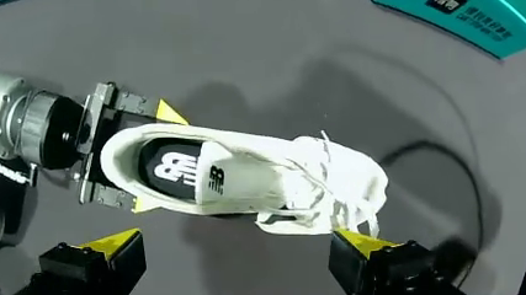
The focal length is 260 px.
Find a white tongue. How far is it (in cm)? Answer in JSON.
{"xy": [235, 177], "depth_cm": 21.5}
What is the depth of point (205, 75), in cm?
31.5
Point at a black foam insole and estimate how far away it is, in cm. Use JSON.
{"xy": [166, 159], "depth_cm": 26.3}
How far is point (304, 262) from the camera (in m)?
0.295
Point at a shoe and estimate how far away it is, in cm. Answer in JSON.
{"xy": [208, 157], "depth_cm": 21.0}
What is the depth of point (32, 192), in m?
0.302
